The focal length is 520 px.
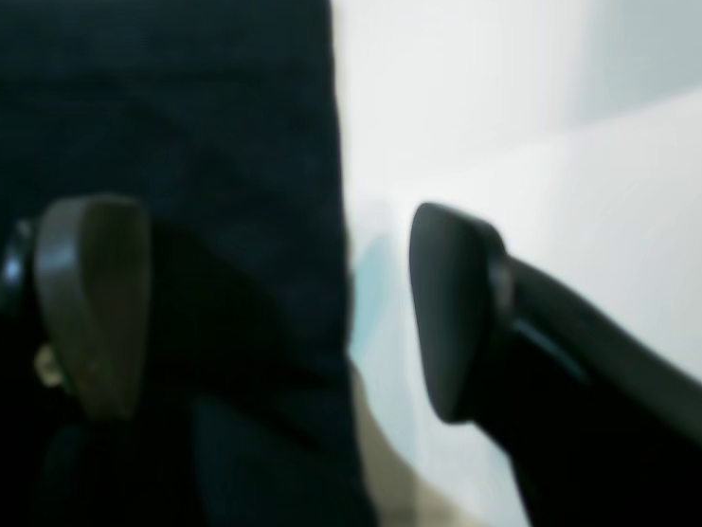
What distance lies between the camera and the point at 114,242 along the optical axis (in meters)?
0.08

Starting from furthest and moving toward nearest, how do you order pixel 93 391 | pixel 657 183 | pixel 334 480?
1. pixel 657 183
2. pixel 334 480
3. pixel 93 391

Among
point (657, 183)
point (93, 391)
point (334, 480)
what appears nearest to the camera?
point (93, 391)

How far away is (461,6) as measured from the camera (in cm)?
12.6

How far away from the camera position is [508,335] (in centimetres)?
7.9

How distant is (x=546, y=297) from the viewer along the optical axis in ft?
0.26

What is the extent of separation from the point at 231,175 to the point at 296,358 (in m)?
0.05

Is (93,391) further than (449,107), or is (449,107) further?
(449,107)

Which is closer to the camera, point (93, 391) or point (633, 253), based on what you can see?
point (93, 391)

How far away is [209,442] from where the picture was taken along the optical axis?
0.10 meters

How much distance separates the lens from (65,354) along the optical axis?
0.07m

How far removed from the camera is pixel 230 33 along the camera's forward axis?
0.12 m

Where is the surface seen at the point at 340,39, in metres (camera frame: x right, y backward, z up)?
(-0.003, -0.122, 0.052)

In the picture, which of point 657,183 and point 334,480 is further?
point 657,183

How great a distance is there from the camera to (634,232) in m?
0.14

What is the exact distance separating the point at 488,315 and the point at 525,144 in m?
0.07

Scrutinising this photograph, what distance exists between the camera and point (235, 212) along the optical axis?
4.79 inches

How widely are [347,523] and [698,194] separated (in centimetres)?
11.4

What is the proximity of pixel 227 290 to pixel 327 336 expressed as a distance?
0.085 ft

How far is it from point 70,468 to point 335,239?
7.6 cm

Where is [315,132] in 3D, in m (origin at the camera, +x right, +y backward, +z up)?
(-0.009, -0.123, 0.031)

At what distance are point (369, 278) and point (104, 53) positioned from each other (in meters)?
0.08

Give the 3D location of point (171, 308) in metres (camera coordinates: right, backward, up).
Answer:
(-0.043, -0.119, -0.011)
